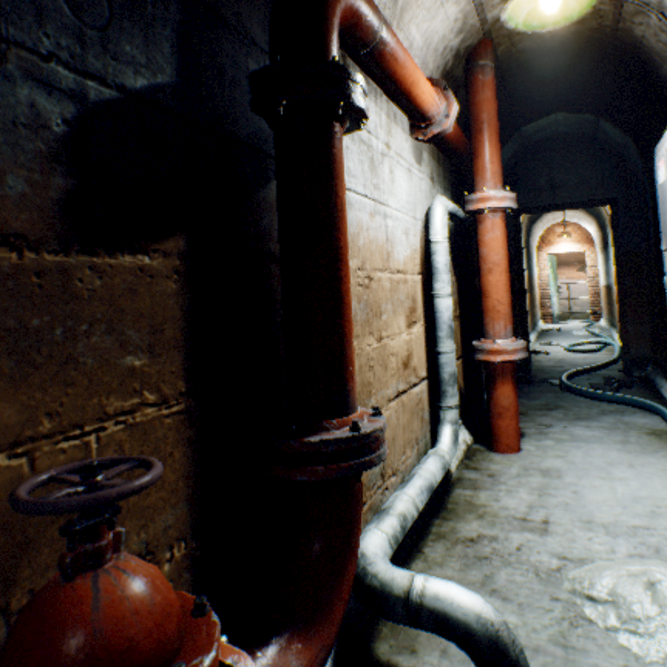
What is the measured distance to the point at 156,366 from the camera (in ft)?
3.65

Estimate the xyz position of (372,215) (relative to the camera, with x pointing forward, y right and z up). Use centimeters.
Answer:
(229, 20, 57)

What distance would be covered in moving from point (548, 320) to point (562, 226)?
2858mm

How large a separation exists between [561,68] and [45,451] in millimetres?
4747

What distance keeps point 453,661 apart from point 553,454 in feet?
6.82

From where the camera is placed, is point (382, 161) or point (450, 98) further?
point (450, 98)

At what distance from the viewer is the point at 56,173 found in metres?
0.89

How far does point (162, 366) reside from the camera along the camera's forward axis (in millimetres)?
1129

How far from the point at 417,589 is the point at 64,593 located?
1058 millimetres

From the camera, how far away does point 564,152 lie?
19.5 ft

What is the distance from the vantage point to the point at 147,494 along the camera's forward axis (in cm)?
110

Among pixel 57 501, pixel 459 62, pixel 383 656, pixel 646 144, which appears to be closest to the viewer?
pixel 57 501

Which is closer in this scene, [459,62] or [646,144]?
[459,62]

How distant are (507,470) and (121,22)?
3065 mm

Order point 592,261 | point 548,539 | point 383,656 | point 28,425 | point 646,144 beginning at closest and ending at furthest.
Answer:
point 28,425 → point 383,656 → point 548,539 → point 646,144 → point 592,261

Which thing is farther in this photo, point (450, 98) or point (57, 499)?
point (450, 98)

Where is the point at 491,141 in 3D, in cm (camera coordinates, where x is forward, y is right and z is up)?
(329, 113, 137)

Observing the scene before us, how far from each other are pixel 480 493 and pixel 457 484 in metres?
0.18

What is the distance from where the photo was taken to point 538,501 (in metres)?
2.70

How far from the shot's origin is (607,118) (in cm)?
483

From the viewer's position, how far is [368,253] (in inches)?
87.5

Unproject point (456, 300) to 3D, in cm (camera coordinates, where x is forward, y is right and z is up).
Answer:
(389, 100, 28)

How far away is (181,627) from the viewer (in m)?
0.90
